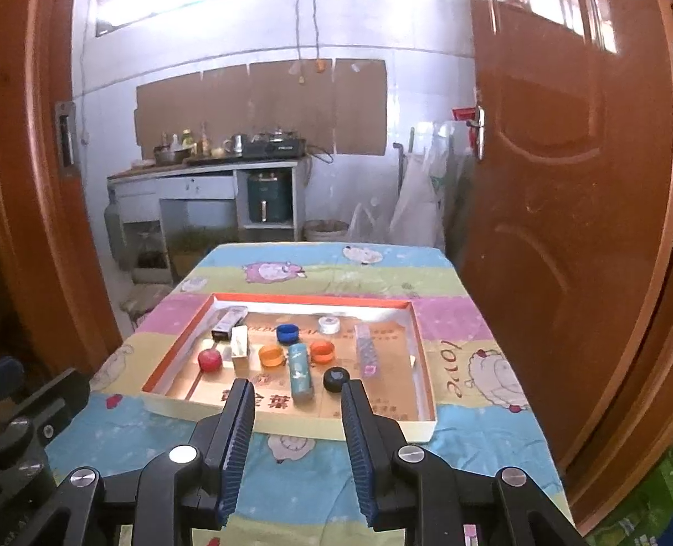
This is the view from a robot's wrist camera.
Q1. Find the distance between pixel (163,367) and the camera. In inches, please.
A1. It's roughly 13.7 inches from the lens.

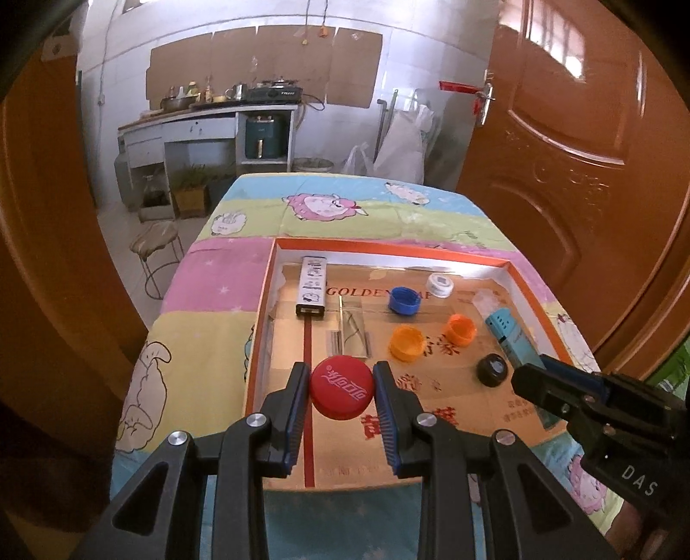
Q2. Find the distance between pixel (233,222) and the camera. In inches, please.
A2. It's roughly 13.5 inches from the lens.

